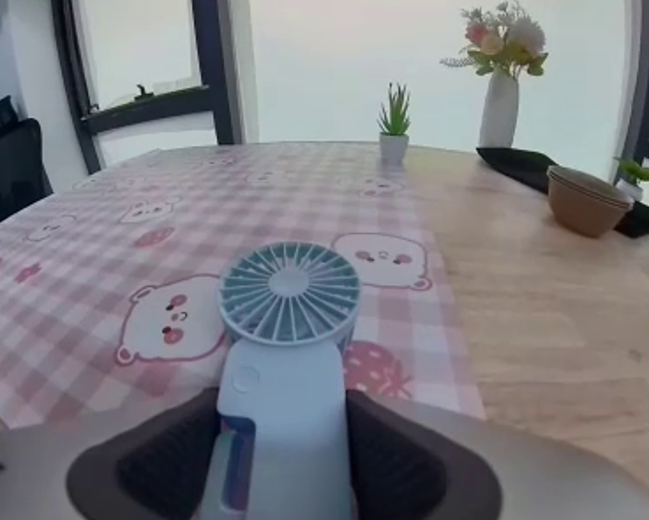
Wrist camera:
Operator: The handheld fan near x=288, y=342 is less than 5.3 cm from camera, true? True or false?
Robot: false
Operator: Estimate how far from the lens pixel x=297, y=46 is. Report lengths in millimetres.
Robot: approximately 842 mm
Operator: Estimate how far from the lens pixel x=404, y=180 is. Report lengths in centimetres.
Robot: approximately 39.1 cm
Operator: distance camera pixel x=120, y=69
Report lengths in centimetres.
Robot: approximately 89.9 cm
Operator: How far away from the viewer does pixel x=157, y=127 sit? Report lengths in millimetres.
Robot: approximately 1028 mm
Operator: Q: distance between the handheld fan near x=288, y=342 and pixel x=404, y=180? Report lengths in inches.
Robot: approximately 14.0 in
